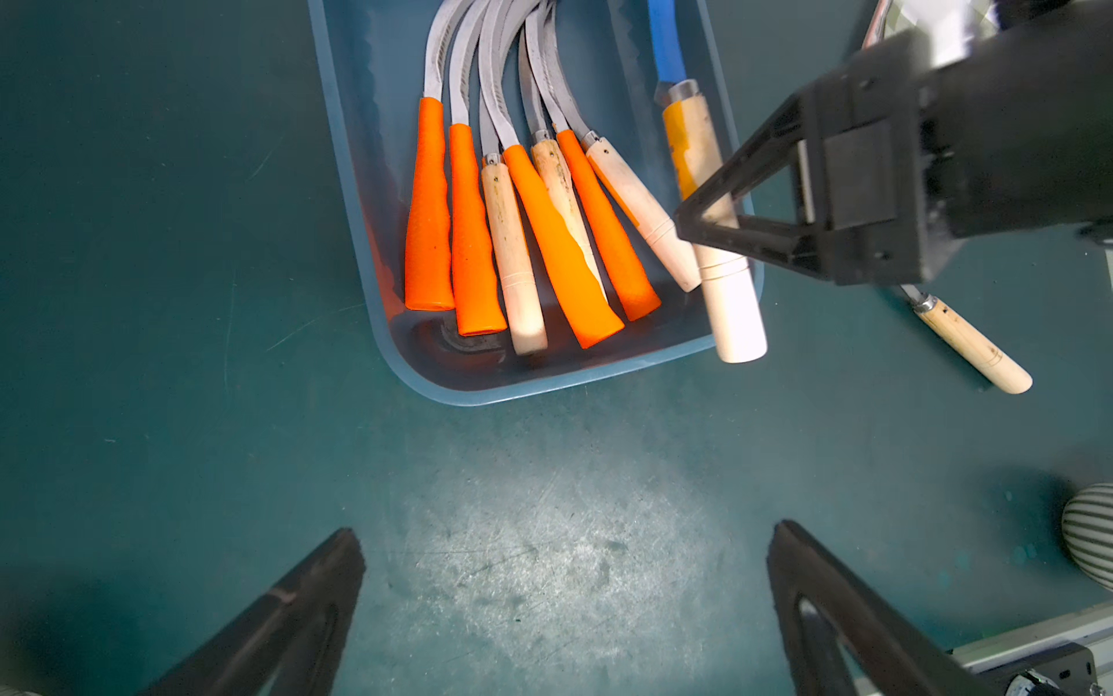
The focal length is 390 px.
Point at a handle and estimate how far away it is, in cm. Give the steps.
Pixel: (426, 228)
Edges: (419, 103), (430, 310)
Size in the image = sqrt((430 - 419)^2 + (310 - 103)^2) = 207 px
Real size: about 14.7 cm
Depth = focal length * real size / size in the image = 390 * 14.7 / 207 = 27.7 cm
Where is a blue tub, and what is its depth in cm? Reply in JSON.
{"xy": [368, 35], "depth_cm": 28.5}
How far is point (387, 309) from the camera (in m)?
0.214
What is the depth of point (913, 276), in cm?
12.3
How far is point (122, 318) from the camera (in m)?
0.239
